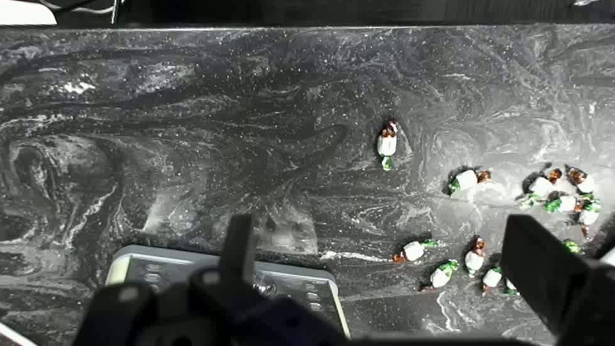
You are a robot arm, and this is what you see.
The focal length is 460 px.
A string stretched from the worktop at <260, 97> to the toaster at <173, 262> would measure 21.6 centimetres.
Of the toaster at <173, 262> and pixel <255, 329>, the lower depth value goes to pixel <255, 329>.
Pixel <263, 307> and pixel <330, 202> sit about 47.3 centimetres from each other.
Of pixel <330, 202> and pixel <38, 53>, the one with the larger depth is pixel <330, 202>.
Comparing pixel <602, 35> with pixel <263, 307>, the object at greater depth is pixel <602, 35>.
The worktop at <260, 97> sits 49.6 centimetres from the camera.
